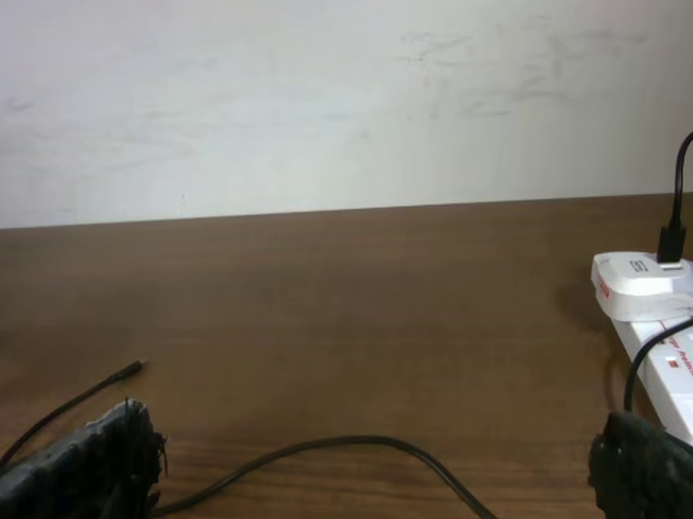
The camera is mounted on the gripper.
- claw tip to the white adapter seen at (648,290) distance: 0.301 m.
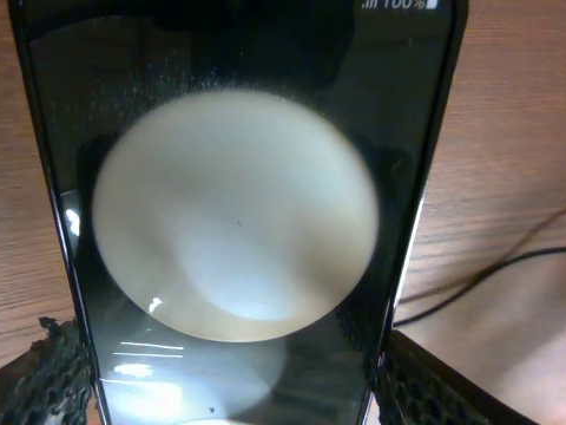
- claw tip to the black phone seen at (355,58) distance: 0.070 m.
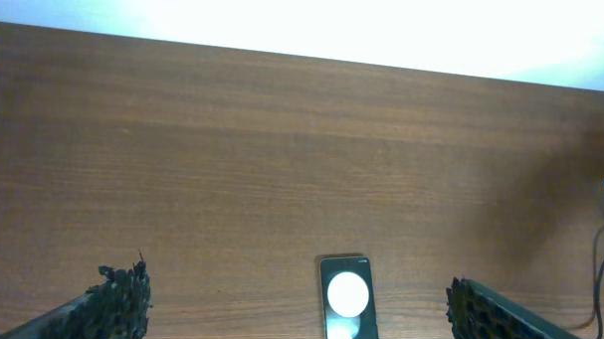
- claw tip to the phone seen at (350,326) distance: 0.363 m.
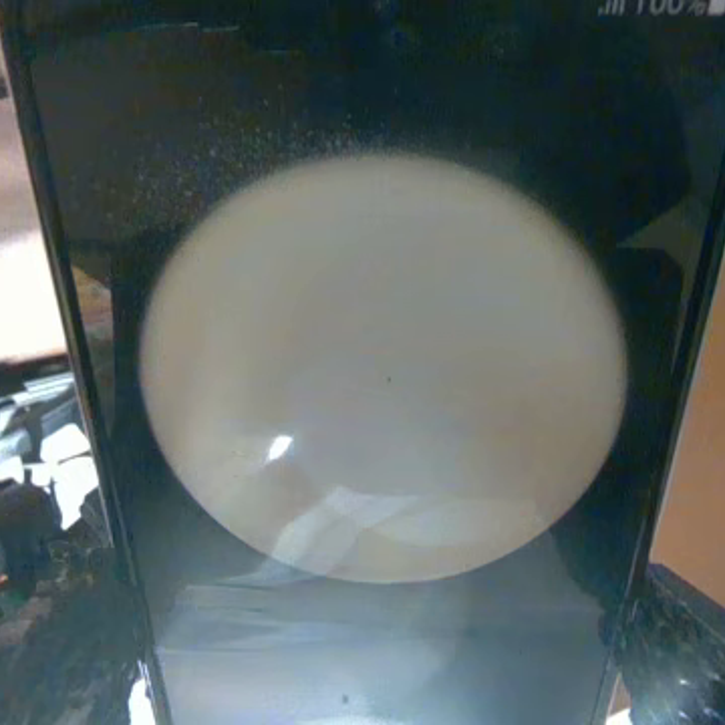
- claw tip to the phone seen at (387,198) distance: 0.057 m.
